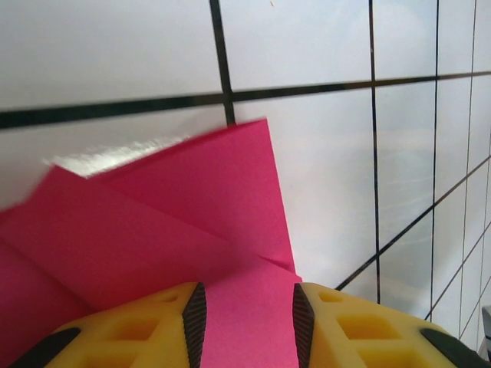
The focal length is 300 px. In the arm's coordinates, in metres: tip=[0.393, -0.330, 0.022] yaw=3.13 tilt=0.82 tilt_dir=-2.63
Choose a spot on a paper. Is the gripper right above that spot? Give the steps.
Paper: at (176, 222)
Where the gripper would land: (228, 286)
Gap right in the image ~ -0.018 m
Gap up in the image ~ 0.025 m
Image right, in the arm's axes = (cos(yaw), sin(yaw)) = (cos(3.13), sin(3.13)) = (-1.000, 0.012)
Image up, in the arm's axes = (-sin(yaw), cos(yaw)) = (-0.012, -1.000)
Move = gap right * image right + gap up * image up = -0.018 * (-1.000, 0.012) + 0.025 * (-0.012, -1.000) = (0.018, -0.025) m
Target = tip + move = (0.393, -0.330) + (0.018, -0.025) = (0.411, -0.355) m
Length of the move = sqrt(0.018**2 + (-0.025)**2) = 0.031 m
Lined up (within 0.02 m)? 0.031 >= 0.02, so no
